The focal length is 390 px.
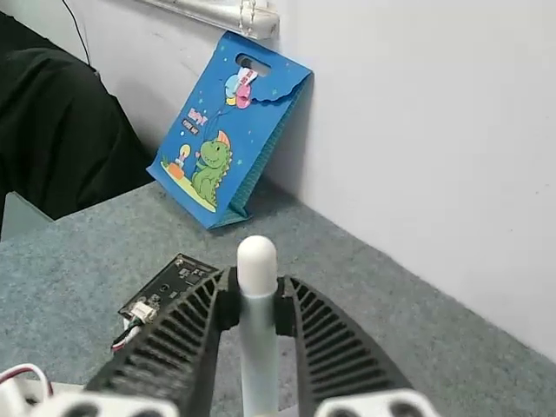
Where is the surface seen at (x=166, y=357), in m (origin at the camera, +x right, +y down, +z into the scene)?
(-0.026, 0.033, 0.087)

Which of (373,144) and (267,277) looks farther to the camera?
(373,144)

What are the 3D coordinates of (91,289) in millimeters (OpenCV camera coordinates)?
(-245, 102, 496)

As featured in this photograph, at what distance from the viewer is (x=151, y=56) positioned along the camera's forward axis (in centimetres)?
86.0

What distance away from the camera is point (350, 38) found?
48.8 centimetres

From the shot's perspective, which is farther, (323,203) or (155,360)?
(323,203)

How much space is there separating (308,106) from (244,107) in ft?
0.338

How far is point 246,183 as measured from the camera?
23.45 inches

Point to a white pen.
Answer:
[258,261]

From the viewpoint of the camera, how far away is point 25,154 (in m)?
0.838

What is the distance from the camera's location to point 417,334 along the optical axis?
46.3 cm

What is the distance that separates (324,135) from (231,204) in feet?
0.573

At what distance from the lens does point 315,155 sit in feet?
1.982

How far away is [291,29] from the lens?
0.549 metres

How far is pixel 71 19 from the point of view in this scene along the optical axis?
1.087 metres

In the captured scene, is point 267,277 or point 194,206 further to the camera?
point 194,206

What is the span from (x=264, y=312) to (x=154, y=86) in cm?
89.2

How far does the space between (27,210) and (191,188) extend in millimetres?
450
